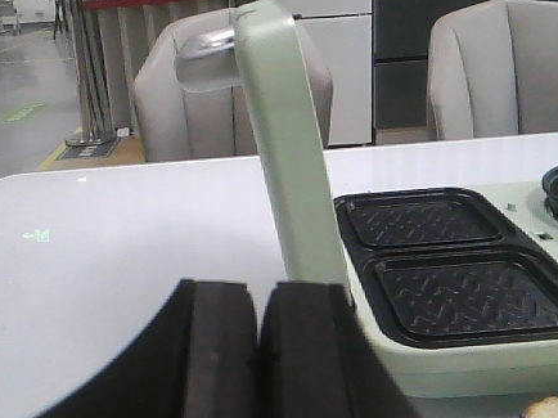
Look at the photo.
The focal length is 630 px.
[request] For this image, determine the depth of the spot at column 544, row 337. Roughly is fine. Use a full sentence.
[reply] In this image, the depth of the spot at column 544, row 337 is roughly 37 cm.
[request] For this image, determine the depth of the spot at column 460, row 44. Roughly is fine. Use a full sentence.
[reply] In this image, the depth of the spot at column 460, row 44 is roughly 137 cm.
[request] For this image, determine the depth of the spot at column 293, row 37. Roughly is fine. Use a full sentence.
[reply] In this image, the depth of the spot at column 293, row 37 is roughly 31 cm.
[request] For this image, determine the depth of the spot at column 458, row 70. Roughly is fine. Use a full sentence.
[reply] In this image, the depth of the spot at column 458, row 70 is roughly 136 cm.
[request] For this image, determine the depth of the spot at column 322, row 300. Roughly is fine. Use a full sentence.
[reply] In this image, the depth of the spot at column 322, row 300 is roughly 11 cm.
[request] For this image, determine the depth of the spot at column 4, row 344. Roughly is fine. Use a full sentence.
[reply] In this image, the depth of the spot at column 4, row 344 is roughly 50 cm.
